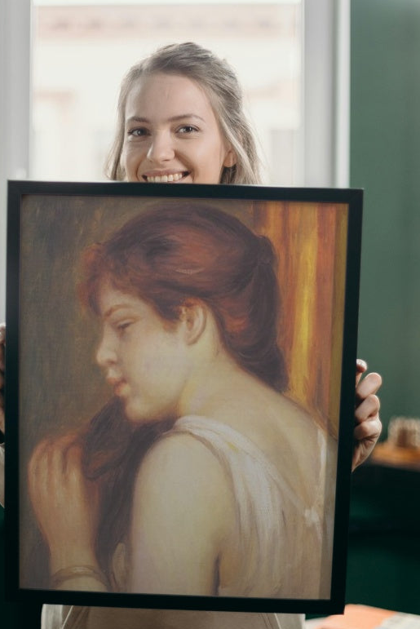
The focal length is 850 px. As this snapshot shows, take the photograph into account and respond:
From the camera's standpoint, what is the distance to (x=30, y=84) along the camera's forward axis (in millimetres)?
2568

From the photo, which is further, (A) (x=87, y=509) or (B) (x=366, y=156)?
(B) (x=366, y=156)

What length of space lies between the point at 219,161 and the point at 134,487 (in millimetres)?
467

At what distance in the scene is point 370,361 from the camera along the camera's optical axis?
8.47 ft

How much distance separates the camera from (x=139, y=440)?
0.94m

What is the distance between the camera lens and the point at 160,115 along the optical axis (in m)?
1.11

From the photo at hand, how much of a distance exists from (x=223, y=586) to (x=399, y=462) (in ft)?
5.26

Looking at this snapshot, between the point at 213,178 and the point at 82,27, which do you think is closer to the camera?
the point at 213,178

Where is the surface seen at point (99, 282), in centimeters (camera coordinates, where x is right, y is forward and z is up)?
(-12, 93, 3)

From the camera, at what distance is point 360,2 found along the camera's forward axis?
254cm

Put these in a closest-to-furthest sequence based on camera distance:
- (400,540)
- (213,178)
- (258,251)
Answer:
(258,251) < (213,178) < (400,540)

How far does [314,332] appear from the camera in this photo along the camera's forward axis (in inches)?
36.6

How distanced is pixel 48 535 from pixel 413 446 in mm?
1713

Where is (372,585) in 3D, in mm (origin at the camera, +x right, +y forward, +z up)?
(488, 2530, -814)

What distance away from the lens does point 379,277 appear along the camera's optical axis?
8.49 ft

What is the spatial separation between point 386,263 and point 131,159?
1.60 metres

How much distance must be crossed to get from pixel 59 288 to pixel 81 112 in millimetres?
1798

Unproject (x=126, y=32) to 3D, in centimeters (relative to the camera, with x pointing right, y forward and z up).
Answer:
(-25, 259, 85)

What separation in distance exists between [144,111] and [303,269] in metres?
0.35

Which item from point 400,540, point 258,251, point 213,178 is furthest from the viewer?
point 400,540

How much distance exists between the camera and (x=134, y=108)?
3.71ft

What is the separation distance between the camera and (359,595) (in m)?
2.53

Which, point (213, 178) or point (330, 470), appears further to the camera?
point (213, 178)
